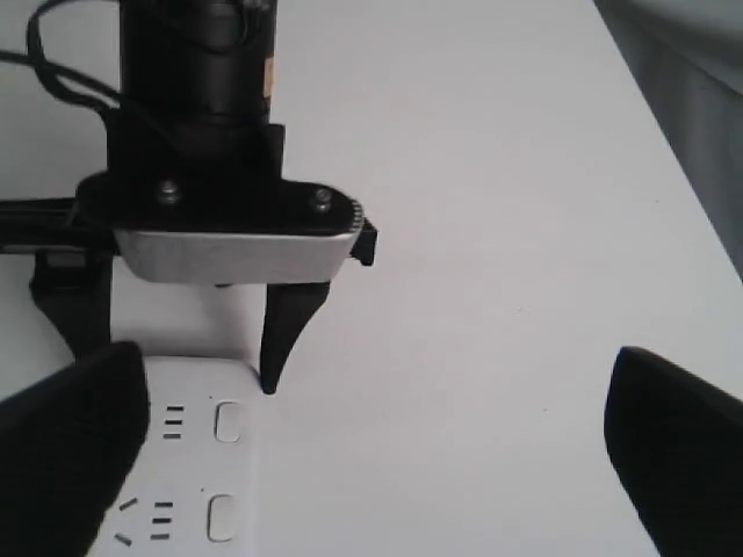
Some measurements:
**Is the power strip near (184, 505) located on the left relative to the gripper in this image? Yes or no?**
yes

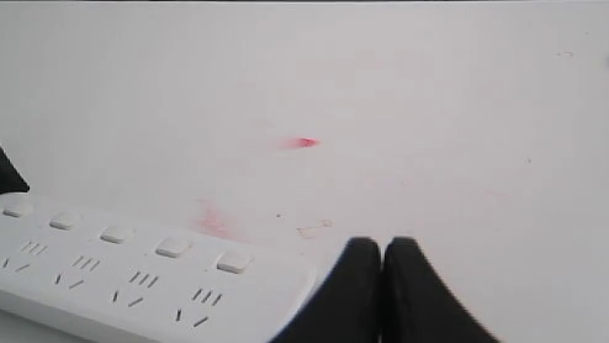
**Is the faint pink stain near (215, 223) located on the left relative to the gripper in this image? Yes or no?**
yes

